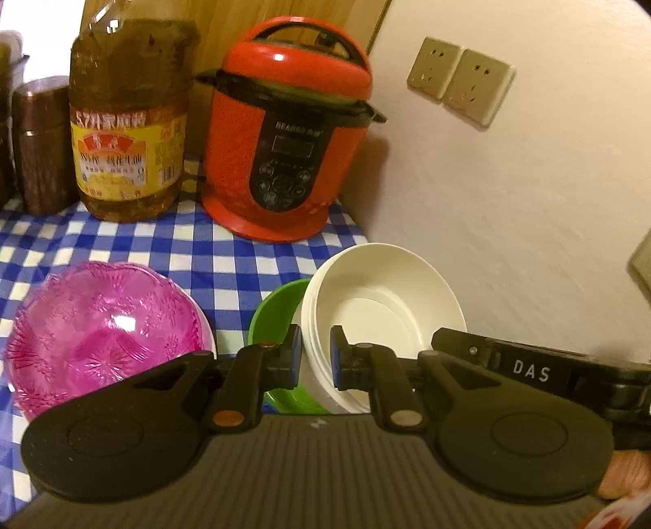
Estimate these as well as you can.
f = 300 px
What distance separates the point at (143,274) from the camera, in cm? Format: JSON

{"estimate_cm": 25.5}

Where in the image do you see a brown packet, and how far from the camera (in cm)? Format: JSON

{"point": null, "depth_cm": null}

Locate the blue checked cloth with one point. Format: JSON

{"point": [228, 261]}

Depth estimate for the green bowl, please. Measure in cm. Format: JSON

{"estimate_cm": 25.6}

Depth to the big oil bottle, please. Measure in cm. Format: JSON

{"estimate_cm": 26.2}

